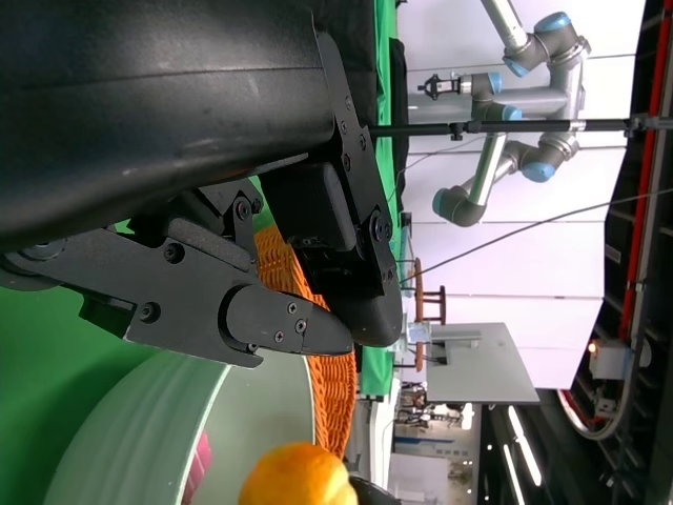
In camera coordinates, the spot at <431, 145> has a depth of 2.04 m.
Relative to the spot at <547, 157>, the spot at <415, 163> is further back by 0.43 m.
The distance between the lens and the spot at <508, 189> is 2.11 m.
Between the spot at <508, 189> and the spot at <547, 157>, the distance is 0.46 m.
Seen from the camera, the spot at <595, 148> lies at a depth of 1.91 m.
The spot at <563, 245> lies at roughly 2.13 m from the camera.
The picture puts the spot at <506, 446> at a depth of 5.95 m.
